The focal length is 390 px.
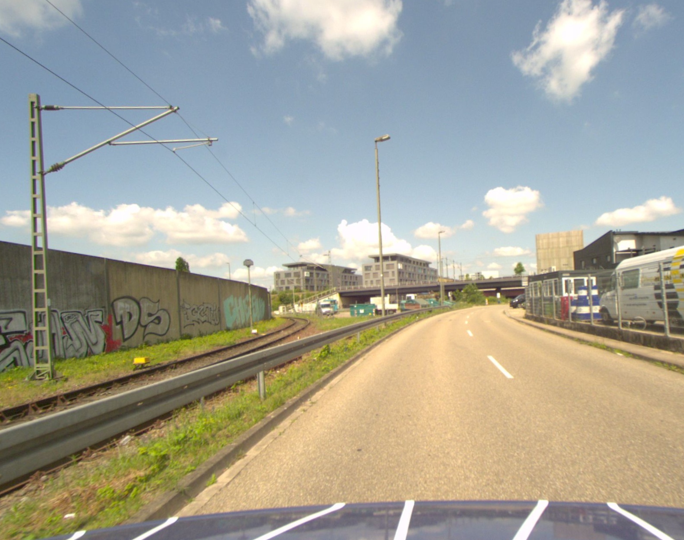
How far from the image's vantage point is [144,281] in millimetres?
21197

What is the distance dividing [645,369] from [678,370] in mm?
743

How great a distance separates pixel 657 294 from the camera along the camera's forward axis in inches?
411

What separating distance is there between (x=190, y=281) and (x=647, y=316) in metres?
23.9

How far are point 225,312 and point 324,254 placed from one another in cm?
1550

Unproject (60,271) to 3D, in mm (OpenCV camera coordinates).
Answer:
(-9710, 161, 16177)

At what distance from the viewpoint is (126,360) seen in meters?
15.8

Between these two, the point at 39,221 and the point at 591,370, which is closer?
the point at 591,370

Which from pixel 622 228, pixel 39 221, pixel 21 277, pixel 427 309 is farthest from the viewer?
pixel 622 228

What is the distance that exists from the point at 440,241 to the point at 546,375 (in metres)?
42.5

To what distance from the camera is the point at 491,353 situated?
11105 millimetres

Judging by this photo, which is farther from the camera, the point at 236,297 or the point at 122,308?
the point at 236,297

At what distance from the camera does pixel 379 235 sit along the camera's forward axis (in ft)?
67.5

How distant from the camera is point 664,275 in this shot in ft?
28.2

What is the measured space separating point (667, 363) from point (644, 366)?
0.49 metres

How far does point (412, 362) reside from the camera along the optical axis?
34.0ft

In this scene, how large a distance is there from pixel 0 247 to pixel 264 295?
3094cm

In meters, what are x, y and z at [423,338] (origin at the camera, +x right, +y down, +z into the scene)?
(3.57, 2.93, 16.19)

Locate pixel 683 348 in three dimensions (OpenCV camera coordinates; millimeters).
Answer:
(7945, 1785, 7790)

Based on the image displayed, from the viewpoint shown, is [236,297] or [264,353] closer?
[264,353]

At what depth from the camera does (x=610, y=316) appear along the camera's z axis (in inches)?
456

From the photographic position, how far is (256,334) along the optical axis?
2731 cm

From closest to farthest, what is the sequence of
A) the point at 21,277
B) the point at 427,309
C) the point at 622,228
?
the point at 21,277, the point at 427,309, the point at 622,228
